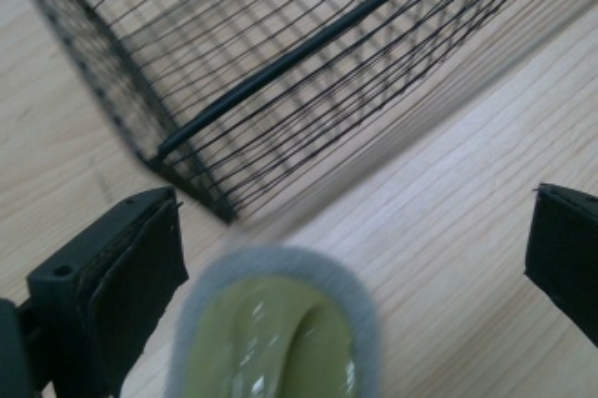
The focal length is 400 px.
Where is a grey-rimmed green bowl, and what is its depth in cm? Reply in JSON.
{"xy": [277, 326], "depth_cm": 14.6}
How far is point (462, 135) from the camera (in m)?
0.188
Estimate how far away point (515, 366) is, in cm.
15.3
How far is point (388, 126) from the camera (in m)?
0.194
